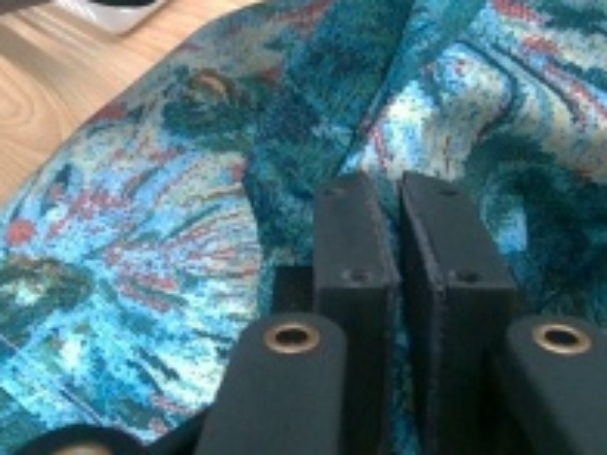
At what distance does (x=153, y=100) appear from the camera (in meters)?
0.179

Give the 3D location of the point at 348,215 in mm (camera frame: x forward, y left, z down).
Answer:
(96, -6, -2)

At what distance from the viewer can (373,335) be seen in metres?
0.080

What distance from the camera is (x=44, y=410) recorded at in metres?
0.130

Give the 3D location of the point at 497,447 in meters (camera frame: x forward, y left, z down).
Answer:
(0.076, -0.022, 0.025)

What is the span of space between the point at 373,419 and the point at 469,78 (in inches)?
2.36

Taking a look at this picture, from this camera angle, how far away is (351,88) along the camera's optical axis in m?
0.139

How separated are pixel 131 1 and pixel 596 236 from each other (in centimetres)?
12.0

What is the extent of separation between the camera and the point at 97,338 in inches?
5.73

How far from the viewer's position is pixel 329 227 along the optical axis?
9.3cm

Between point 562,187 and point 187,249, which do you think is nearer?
point 562,187

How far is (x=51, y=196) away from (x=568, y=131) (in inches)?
4.84

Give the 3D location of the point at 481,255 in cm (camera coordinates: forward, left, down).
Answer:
(8.2, -2.2, 0.3)

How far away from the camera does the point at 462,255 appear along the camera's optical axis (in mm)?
82

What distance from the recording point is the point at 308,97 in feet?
0.471

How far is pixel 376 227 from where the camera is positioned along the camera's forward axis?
3.63 inches

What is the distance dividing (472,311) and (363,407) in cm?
1.8

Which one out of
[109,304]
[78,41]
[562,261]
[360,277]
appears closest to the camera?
[360,277]

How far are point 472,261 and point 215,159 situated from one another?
0.096 m

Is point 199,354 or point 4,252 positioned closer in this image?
point 199,354

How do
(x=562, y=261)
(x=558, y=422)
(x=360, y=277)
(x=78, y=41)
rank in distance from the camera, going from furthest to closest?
1. (x=78, y=41)
2. (x=562, y=261)
3. (x=360, y=277)
4. (x=558, y=422)

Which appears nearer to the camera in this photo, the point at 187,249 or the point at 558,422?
the point at 558,422
